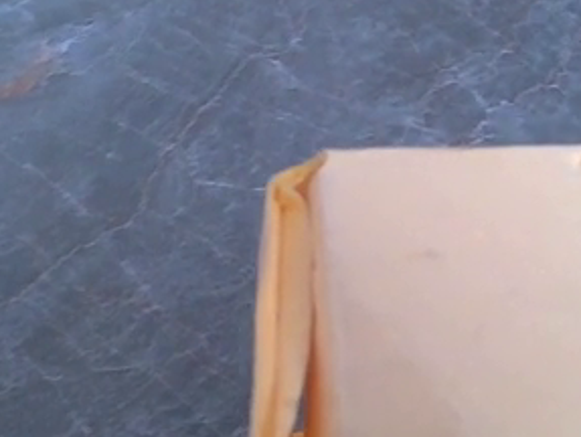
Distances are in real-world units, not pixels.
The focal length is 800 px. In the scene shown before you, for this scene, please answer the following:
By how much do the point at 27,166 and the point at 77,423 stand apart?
0.07m

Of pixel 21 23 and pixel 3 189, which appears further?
pixel 21 23

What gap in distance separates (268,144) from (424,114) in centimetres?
5.2

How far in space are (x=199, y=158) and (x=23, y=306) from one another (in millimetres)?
63

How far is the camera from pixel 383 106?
241 millimetres

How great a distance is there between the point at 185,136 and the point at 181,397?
78mm

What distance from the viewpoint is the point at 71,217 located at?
7.57 inches

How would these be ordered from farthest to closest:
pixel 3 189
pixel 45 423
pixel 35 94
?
pixel 35 94 → pixel 3 189 → pixel 45 423

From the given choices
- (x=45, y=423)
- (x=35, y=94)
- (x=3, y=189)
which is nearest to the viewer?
(x=45, y=423)

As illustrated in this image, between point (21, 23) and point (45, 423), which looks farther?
point (21, 23)

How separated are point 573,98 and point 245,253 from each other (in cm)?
13.1

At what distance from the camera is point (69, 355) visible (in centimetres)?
16.9

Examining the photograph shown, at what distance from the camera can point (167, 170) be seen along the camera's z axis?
0.21 meters

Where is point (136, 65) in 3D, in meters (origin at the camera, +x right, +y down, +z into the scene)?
(-0.043, -0.042, 0.231)

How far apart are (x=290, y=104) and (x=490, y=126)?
0.203 ft

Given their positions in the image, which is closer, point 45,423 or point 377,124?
point 45,423

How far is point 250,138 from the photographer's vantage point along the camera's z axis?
0.22 metres

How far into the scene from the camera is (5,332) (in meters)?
0.17

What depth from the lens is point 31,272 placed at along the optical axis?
0.592ft

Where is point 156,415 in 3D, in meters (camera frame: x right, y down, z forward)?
(-0.028, 0.041, 0.164)

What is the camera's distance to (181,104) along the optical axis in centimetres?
22.4

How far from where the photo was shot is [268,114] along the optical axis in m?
0.23

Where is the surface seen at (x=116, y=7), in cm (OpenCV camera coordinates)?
(-5.2, -6.2, 24.5)
